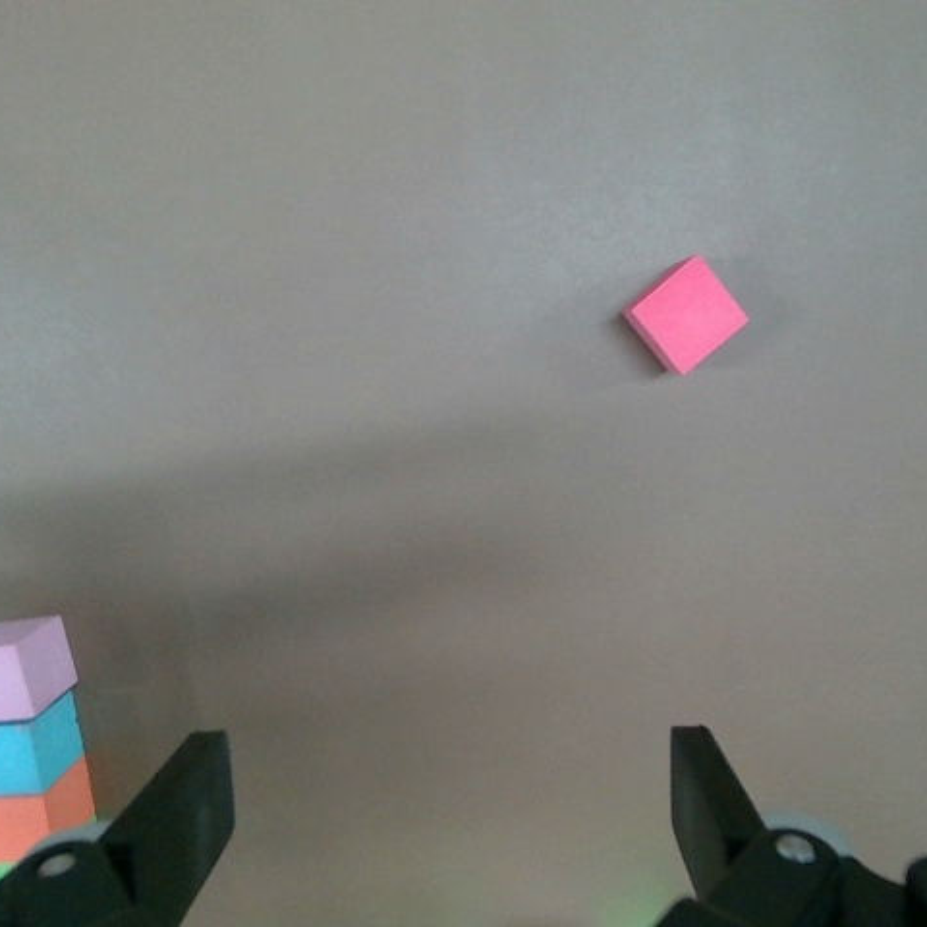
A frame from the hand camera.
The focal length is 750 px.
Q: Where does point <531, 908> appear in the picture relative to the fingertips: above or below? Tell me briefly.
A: Point <531, 908> appears below the fingertips in the picture.
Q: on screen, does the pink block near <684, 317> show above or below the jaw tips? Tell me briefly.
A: The pink block near <684, 317> appears above the jaw tips in the picture.
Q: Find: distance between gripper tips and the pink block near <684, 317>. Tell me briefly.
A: Measured at the fingertips, my distance to the pink block near <684, 317> is 409mm.
